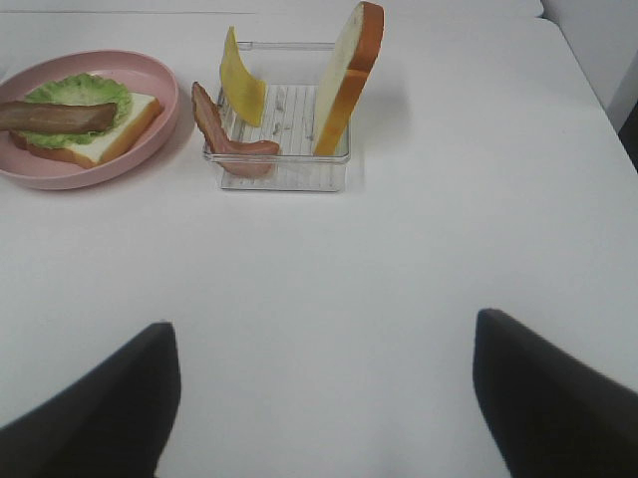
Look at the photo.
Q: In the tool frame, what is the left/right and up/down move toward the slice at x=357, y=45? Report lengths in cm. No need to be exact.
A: 4cm right and 6cm up, then it's aligned.
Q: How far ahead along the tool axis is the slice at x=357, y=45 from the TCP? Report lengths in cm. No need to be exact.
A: The slice at x=357, y=45 is 34cm ahead.
